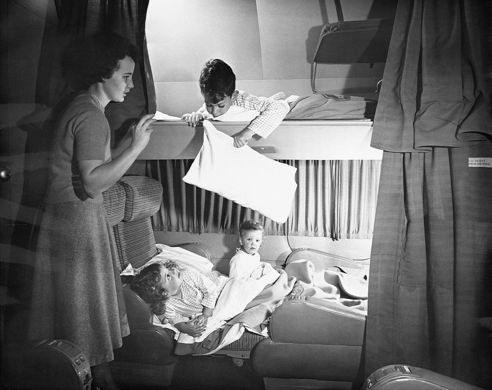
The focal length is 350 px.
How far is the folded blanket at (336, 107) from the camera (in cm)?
138.1
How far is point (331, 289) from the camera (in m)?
1.516
